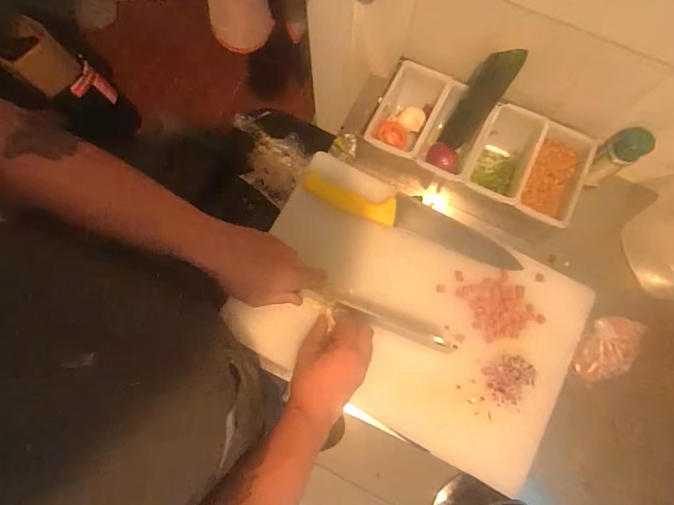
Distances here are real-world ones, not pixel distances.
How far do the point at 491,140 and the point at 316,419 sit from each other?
0.451m

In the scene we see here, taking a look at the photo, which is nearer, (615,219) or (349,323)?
(349,323)

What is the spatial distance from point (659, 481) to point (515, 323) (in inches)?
10.51

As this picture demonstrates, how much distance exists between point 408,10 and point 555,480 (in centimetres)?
62.9

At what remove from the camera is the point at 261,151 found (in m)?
0.936

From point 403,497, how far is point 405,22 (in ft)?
3.959

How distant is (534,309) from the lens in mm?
526

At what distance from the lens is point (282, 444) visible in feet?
1.237

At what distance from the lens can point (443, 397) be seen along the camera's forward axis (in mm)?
506

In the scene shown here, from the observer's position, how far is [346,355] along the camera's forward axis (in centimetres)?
43.3

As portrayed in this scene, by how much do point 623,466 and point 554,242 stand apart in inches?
11.99

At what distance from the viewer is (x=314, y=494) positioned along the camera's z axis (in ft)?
3.840

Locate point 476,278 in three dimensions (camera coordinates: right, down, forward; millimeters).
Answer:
(192, 36, 535)

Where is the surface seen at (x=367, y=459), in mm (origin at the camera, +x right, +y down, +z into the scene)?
(93, 638, 1198)

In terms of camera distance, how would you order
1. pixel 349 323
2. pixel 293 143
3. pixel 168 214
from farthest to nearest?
pixel 293 143 → pixel 349 323 → pixel 168 214

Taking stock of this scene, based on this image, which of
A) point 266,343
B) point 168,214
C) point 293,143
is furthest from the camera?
point 293,143

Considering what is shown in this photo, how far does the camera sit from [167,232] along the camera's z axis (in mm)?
362

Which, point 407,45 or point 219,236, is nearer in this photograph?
point 219,236

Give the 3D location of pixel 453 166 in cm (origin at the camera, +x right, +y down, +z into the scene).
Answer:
(15.5, -11.5, 51.8)

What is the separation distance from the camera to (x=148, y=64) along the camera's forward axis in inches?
64.66

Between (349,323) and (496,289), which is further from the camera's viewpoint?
(496,289)

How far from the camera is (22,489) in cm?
17.5

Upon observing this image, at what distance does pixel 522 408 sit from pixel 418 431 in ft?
0.449
